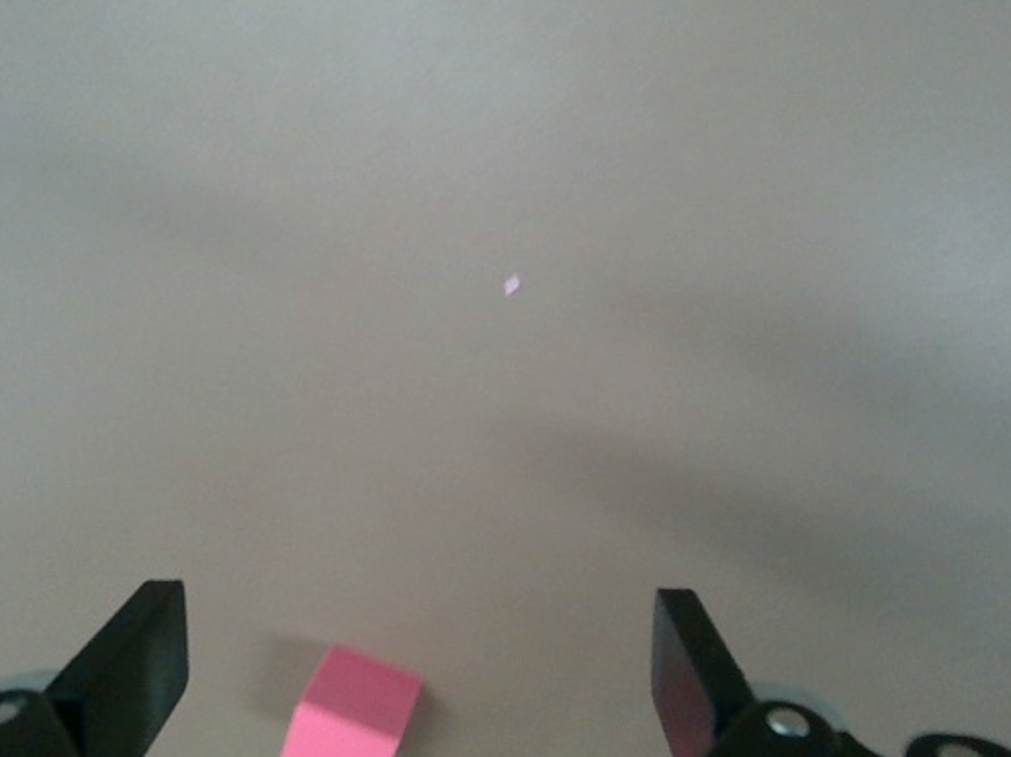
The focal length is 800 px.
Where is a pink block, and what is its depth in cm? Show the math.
Location: (357, 702)
Endpoints: (296, 712), (395, 751)
Span in pixels = sqrt((395 - 296)^2 + (751 - 712)^2) = 106 px
Real span: about 5.9 cm
Depth = focal length * real span / span in pixels = 800 * 5.9 / 106 = 44.5 cm
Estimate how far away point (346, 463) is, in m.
0.468
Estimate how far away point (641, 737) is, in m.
0.474
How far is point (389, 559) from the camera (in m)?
0.476
